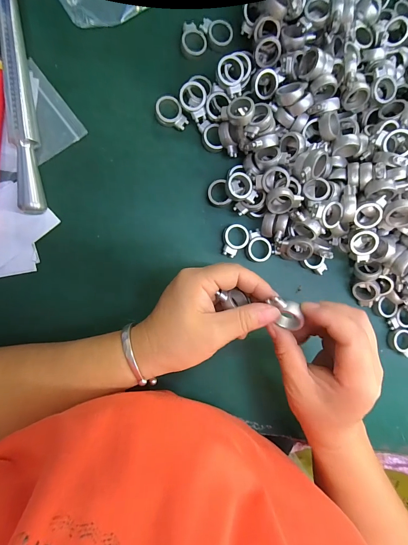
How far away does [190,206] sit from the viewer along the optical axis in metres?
0.290

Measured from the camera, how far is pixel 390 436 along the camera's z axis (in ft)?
1.065

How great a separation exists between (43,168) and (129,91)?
11.2 cm

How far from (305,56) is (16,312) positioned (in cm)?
36.3

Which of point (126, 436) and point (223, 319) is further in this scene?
point (223, 319)

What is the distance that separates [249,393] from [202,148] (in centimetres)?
26.4

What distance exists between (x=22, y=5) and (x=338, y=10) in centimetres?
28.8

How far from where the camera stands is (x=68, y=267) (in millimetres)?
267

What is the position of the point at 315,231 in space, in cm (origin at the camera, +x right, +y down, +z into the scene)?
(10.7, -3.9, 27.0)

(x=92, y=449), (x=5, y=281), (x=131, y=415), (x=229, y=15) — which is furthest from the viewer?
(x=229, y=15)

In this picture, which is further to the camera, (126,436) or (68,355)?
(68,355)

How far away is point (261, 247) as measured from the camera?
0.298 metres

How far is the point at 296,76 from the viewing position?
0.908 ft

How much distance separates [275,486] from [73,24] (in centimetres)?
42.1

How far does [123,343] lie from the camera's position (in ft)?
0.697

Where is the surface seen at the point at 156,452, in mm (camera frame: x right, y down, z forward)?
(-27, 102, 160)

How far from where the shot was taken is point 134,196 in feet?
0.910

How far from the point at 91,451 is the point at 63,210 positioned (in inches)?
8.22

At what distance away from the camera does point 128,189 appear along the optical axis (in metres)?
0.276

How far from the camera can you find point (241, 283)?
0.219 meters

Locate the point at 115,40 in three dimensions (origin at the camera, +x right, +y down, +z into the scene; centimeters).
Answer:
(-8.5, -22.2, 27.0)

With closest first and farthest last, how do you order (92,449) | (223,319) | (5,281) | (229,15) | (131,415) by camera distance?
1. (92,449)
2. (131,415)
3. (223,319)
4. (5,281)
5. (229,15)

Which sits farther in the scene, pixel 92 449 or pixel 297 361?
pixel 297 361
